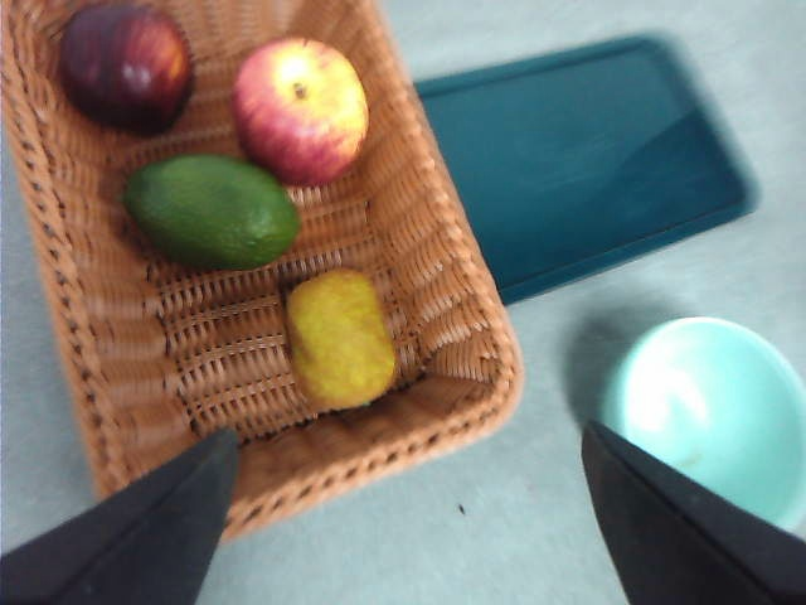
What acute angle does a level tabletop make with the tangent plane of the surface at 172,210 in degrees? 27°.
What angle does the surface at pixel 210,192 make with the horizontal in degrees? 6°.
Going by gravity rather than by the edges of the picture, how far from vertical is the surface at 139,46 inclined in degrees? 76°.
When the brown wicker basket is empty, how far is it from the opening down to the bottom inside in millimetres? 53 mm.
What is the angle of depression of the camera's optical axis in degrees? 70°.
